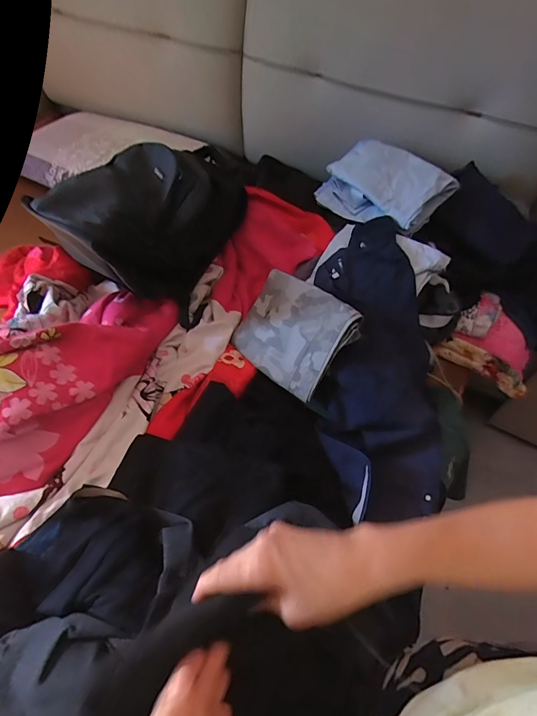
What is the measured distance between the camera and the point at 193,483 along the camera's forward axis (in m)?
0.664

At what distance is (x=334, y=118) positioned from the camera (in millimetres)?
1099

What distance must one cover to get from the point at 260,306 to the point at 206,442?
0.348m

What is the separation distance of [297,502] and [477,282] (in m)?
0.664

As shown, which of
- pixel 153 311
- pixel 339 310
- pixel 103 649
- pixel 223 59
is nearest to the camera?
pixel 103 649

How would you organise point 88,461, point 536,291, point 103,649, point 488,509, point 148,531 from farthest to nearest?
point 536,291 > point 88,461 > point 148,531 > point 103,649 > point 488,509

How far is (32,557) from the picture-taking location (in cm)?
59.1

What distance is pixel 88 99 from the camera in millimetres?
1486

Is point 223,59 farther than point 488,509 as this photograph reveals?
Yes

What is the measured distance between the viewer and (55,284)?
35.32 inches

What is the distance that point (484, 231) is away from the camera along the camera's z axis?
0.916 meters

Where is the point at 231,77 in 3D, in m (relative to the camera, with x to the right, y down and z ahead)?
(-0.105, -0.795, 1.134)

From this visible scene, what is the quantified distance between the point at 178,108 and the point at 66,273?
0.778 meters

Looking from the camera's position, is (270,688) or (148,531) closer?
(270,688)

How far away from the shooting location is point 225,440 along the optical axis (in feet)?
2.302

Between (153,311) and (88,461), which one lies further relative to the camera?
(153,311)

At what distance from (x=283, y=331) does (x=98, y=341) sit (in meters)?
0.358

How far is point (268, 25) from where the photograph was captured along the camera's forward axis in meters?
1.059

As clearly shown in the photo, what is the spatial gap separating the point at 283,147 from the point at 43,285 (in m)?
0.858

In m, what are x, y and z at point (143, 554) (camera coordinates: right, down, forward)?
(-0.178, 0.278, 0.568)

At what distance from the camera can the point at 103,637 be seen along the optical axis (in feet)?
1.612

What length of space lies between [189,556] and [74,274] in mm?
689

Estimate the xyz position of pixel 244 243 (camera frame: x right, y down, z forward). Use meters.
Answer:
(-0.062, -0.289, 1.007)
